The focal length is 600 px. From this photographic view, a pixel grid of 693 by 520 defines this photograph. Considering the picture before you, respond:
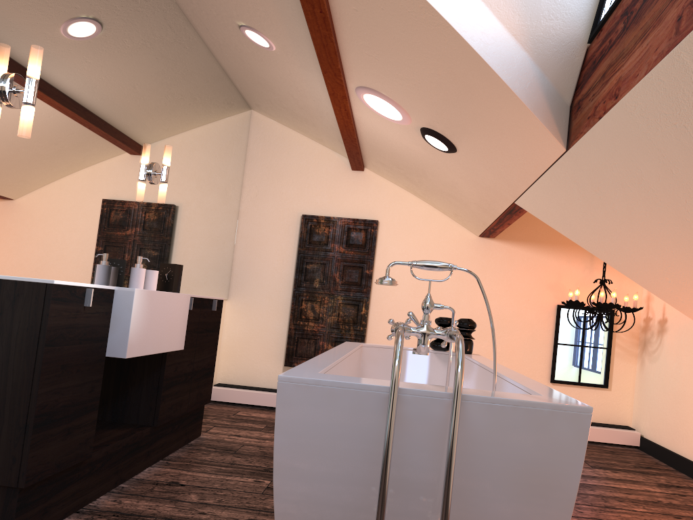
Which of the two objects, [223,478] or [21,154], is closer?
[21,154]

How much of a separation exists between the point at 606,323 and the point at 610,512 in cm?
179

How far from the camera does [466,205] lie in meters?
4.26

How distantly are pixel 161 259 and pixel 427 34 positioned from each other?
211 centimetres

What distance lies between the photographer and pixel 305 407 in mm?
1570

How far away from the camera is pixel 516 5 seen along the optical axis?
2178 mm

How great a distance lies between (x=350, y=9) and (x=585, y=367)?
3557 mm

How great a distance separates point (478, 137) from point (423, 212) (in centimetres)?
214

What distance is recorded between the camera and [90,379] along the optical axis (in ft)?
7.15

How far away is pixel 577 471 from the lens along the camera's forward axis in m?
1.53

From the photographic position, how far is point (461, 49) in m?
2.20

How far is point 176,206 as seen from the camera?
12.3 feet

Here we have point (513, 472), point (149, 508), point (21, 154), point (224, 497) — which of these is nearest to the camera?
point (513, 472)

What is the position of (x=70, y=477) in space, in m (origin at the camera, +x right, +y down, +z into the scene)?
(-1.00, 0.70, 2.17)

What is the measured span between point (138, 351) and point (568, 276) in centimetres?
366

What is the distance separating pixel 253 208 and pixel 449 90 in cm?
285

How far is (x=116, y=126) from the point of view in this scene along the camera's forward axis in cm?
291

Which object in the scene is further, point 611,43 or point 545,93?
point 545,93

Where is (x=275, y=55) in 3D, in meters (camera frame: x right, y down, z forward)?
(-0.41, -1.33, 3.49)

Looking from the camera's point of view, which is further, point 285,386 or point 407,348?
point 407,348

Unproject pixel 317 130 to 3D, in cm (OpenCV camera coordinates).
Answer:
(-23, -121, 474)

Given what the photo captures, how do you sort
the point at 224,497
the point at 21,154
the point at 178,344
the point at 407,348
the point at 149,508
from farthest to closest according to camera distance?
the point at 407,348 → the point at 178,344 → the point at 224,497 → the point at 149,508 → the point at 21,154

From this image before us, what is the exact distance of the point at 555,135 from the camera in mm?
2367
